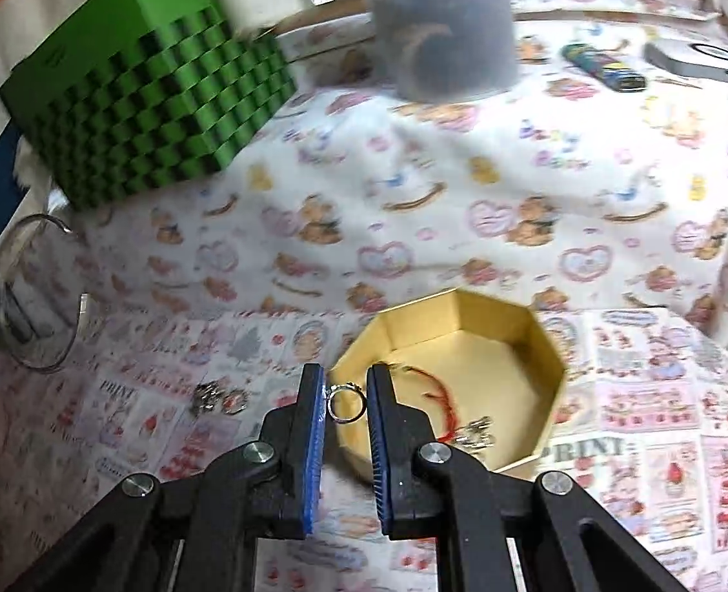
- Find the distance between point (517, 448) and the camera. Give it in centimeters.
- 19.1 centimeters
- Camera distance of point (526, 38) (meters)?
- 0.216 meters
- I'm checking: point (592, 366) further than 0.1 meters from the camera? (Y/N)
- Y
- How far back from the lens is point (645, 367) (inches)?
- 7.9 inches
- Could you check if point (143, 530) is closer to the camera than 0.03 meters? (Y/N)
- N
